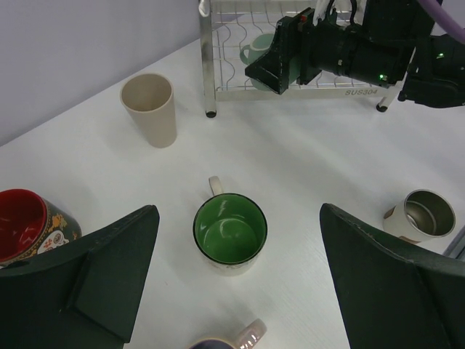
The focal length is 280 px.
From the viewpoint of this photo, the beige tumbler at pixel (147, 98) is 20.6 inches away.
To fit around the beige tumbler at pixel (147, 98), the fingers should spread 3.0 inches.
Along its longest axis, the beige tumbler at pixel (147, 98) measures 5.2 inches.
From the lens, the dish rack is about 29.1 inches away.
